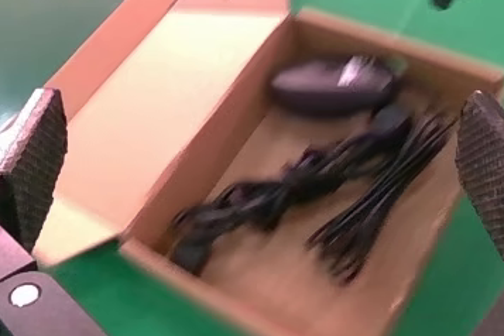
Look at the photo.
(1) Compute the real length of the mouse. Answer in mm. Tell me briefly.
Solution: The true length of the mouse, not its pixel size, is 104 mm.
(2) How far away does the mouse sit from the point where this was shot? Answer in mm. Tell me briefly.
Solution: In camera coordinates, the mouse has a depth of 492 mm.
(3) How wide is the mouse where the fingers would close on it? Answer in mm. Tell me briefly.
Solution: In reality, the mouse is 49 mm wide.
